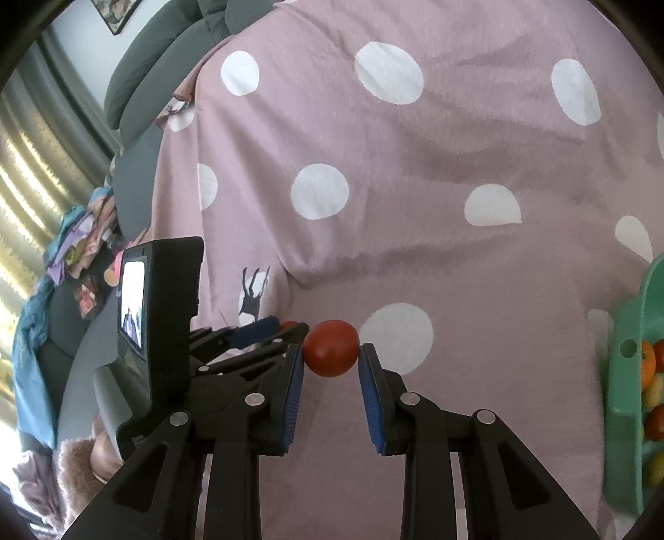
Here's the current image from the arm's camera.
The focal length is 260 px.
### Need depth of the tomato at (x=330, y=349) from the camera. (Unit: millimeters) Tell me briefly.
The estimated depth of the tomato at (x=330, y=349) from the camera is 113 millimeters.

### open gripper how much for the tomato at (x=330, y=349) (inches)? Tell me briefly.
The physical width of the tomato at (x=330, y=349) comes out to 1.0 inches.

